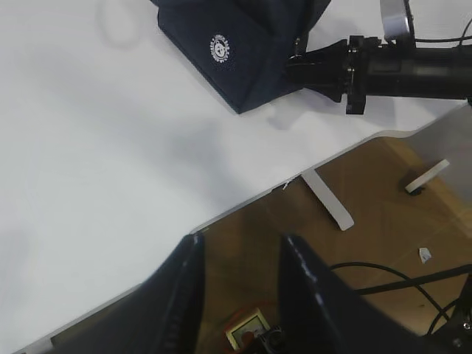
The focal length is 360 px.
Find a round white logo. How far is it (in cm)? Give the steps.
Position in the image: (218, 44)
Endpoints: (220, 35), (220, 62)
Apparent size = 62 - 35 = 27 px
True size ≈ 3.4 cm
Depth = focal length · true size / apparent size = 360 · 3.4 / 27 = 45.3 cm
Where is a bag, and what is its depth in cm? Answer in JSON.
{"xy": [238, 42], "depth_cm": 44.2}
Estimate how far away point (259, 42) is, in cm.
42.2
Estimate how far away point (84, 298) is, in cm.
35.6
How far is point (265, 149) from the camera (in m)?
0.483
